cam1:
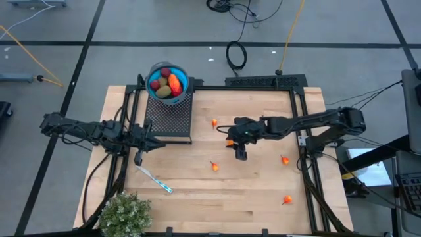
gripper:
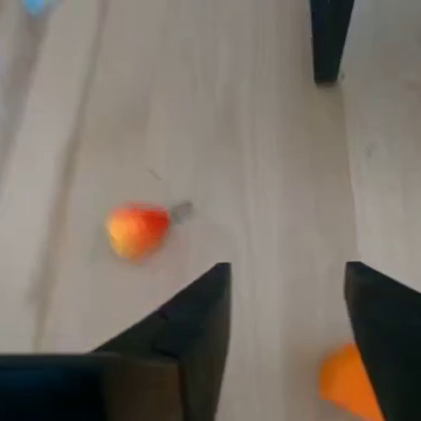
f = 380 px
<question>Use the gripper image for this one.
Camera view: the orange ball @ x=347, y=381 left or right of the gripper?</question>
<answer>right</answer>
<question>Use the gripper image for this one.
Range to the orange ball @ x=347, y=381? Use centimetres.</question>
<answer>roughly 17.4 cm</answer>
